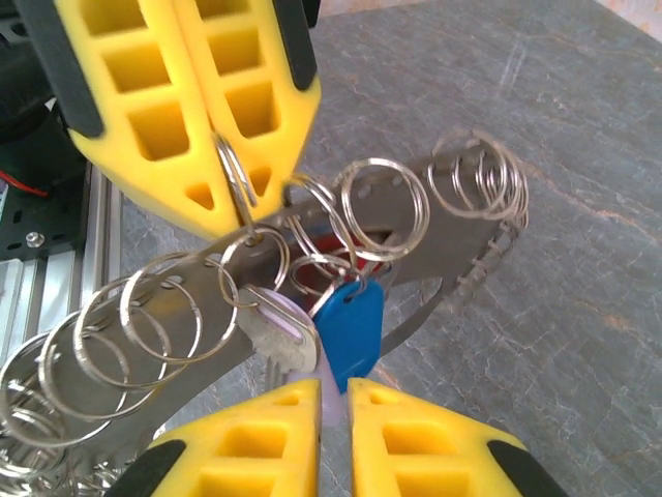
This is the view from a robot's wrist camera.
Prompt: How far into the scene is the blue key near column 349, row 329, counting from the camera in inches? Reply in plain English.
Response: 4 in.

Prompt: I'd like the distance from the camera to the silver key blade near column 274, row 326. Use inches. Reply in plain English.
Response: The silver key blade near column 274, row 326 sits about 4 in away.

Prompt: quick q: the spot at pixel column 223, row 187 under 1 in from the cam? Reply YES or NO.
Response: NO.

Prompt: The red key near column 328, row 245 is how far from the camera in inches? Reply in plain English.
Response: 4 in from the camera.

Prompt: How far into the scene is the spot at pixel column 627, row 81, counting from the camera in inches? Reply in plain English.
Response: The spot at pixel column 627, row 81 sits about 19 in away.

Prompt: Give me the range from the camera to the spot at pixel column 317, row 323. Use inches. Reply in plain English.
Response: Its depth is about 4 in.

